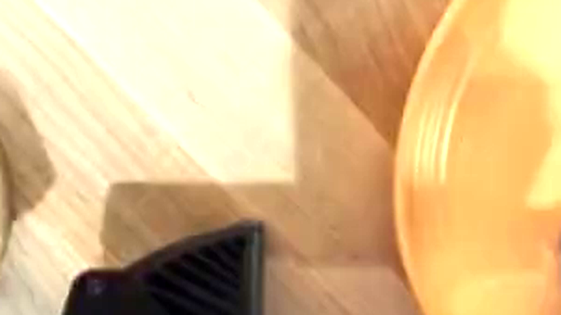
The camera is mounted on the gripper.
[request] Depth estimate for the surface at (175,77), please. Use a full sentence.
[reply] As far as I can tell, the surface at (175,77) is 19.7 centimetres from the camera.
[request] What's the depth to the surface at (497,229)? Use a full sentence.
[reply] Relative to the camera, the surface at (497,229) sits at a depth of 21.0 centimetres.
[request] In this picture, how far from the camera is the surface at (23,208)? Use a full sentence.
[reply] The surface at (23,208) appears at a camera distance of 20.1 centimetres.
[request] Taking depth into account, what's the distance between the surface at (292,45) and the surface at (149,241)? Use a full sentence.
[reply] The surface at (292,45) and the surface at (149,241) are 7.3 centimetres apart.
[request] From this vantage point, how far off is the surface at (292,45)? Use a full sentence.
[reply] Measured from the camera, the surface at (292,45) is 19.7 centimetres away.
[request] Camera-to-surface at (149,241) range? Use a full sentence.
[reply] The surface at (149,241) sits 20.6 centimetres from the camera.
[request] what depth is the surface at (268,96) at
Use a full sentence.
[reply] The surface at (268,96) has a depth from the camera of 20.0 centimetres.
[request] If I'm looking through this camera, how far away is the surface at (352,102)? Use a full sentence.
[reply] The camera depth at the surface at (352,102) is 20.1 centimetres.
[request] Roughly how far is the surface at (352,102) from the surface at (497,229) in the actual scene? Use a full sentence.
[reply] In the real scene, the surface at (352,102) and the surface at (497,229) are separated by 6.0 centimetres, point to point.
